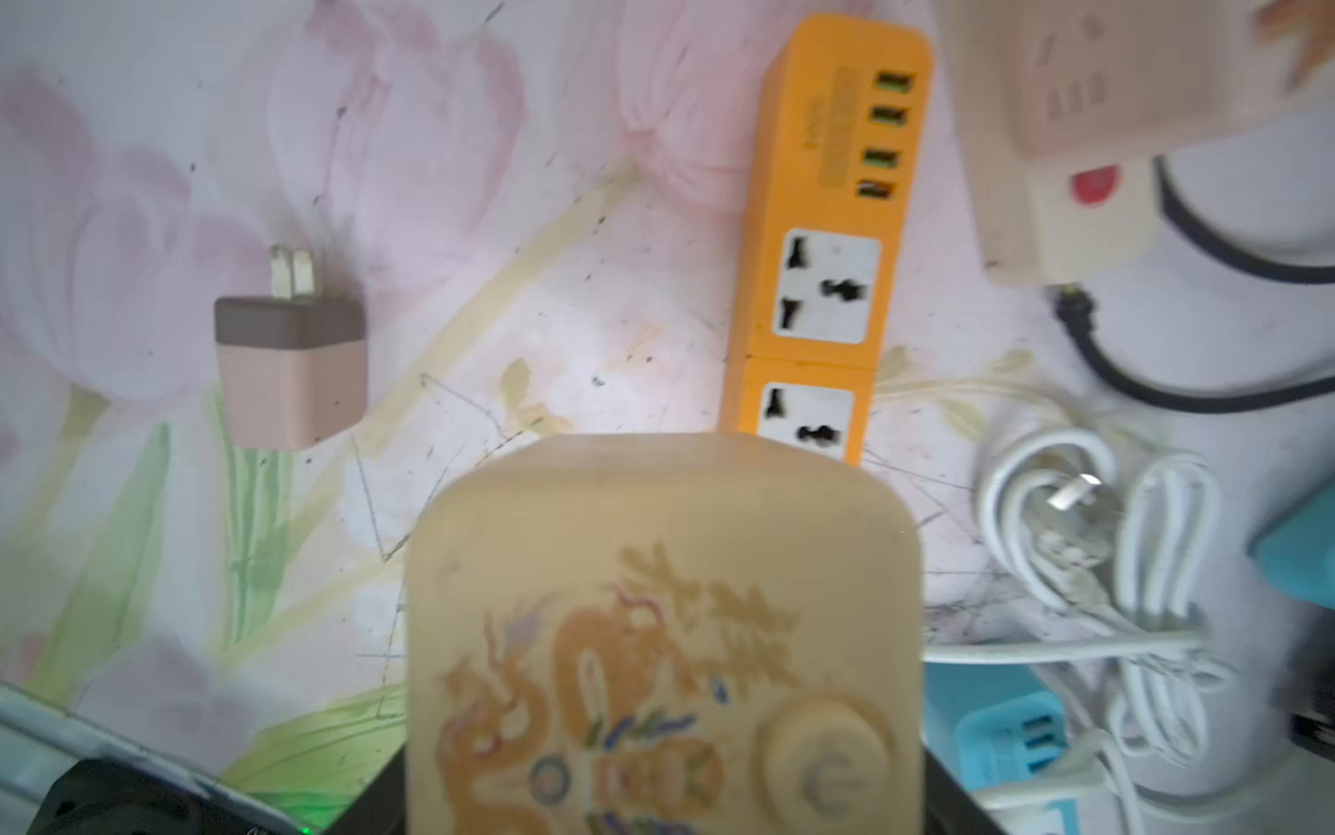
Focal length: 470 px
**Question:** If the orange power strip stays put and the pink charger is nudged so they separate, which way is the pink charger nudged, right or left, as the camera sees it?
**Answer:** left

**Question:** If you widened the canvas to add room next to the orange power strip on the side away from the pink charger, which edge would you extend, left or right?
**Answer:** right

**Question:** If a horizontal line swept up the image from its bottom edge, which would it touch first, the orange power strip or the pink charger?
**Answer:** the pink charger

